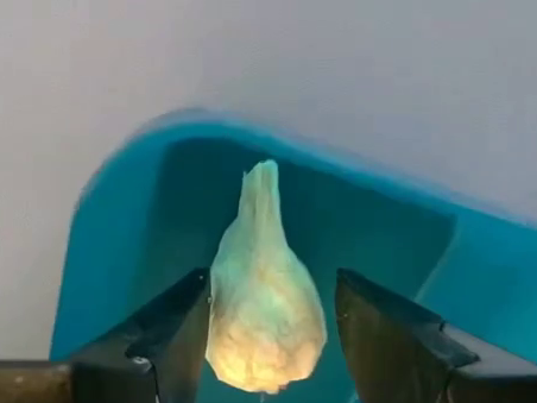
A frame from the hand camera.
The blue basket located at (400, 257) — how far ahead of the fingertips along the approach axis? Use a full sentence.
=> Only counting the approach direction, the blue basket located at (400, 257) is forward of the fingertip plane by 3.5 centimeters.
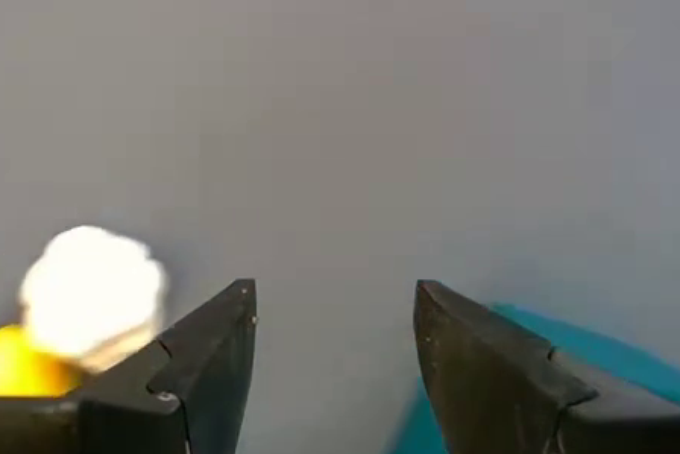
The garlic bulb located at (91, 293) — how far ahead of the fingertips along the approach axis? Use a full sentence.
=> Only counting the approach direction, the garlic bulb located at (91, 293) is forward of the fingertip plane by 8.2 centimeters.
